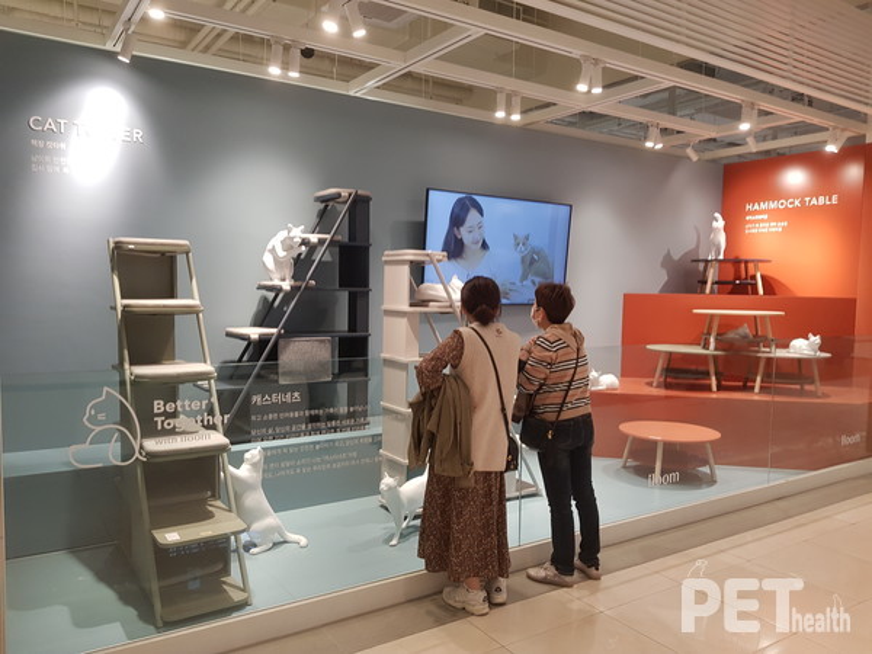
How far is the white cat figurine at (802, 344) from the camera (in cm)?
543.6
